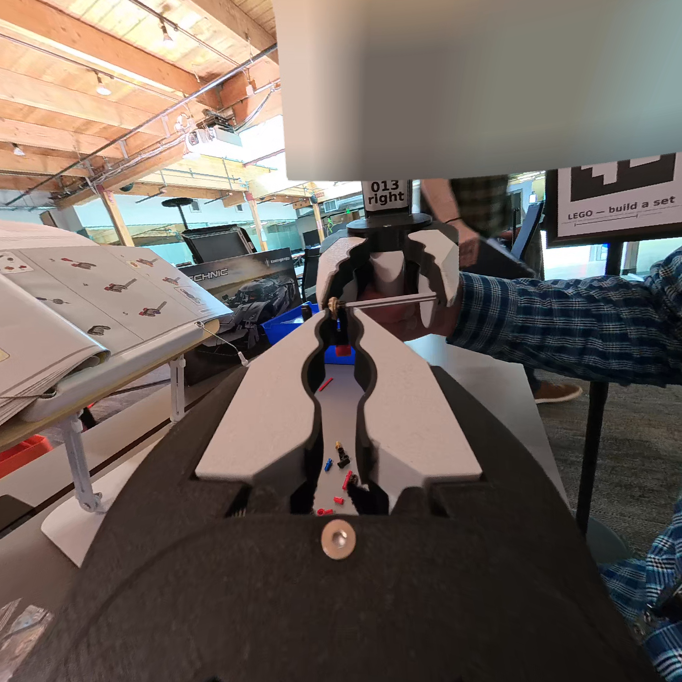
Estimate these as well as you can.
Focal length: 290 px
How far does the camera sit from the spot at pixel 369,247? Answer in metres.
0.218 metres

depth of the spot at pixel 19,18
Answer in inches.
94.8 inches

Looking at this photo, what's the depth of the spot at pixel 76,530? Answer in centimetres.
32.2 centimetres

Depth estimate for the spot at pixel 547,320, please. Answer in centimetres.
30.4 centimetres

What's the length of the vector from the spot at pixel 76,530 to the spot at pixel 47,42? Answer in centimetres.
439.8 centimetres

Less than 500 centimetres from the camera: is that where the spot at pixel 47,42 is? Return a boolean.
true

